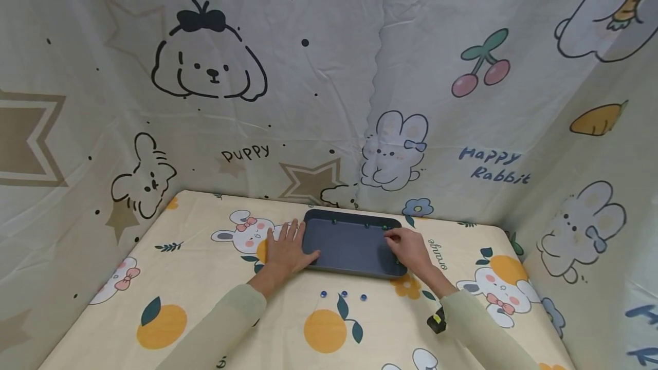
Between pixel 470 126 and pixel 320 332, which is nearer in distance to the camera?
pixel 320 332

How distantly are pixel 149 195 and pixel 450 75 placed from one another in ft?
2.52

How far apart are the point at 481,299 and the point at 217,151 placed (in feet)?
2.55

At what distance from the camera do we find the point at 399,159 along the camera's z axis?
63.9 cm

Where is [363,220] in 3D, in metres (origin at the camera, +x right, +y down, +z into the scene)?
(0.097, 0.111, 0.725)

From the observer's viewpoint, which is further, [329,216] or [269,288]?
[329,216]

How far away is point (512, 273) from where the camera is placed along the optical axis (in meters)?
0.65

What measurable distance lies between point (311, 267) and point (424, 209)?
1.288 ft

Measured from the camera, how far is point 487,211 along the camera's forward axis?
0.74 m

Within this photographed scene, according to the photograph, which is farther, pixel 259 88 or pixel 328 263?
pixel 328 263

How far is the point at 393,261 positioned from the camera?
64.9 centimetres

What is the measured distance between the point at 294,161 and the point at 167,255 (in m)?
0.40

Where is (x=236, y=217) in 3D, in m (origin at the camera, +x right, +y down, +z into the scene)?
(-0.261, 0.099, 0.714)

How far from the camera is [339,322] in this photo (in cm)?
53.0

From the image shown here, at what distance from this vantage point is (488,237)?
741mm

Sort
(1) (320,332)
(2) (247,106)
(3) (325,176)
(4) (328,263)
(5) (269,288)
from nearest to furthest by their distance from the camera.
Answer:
(5) (269,288) → (1) (320,332) → (2) (247,106) → (4) (328,263) → (3) (325,176)

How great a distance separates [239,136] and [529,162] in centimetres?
73.3

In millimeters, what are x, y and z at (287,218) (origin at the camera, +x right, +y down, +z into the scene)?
(-116, 102, 703)

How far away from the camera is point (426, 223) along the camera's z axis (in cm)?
76.8

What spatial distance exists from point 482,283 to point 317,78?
66.2 centimetres

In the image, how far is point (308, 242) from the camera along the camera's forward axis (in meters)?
0.67

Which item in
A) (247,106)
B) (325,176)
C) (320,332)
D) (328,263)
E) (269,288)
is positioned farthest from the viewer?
(325,176)

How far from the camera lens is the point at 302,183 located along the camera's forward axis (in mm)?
734
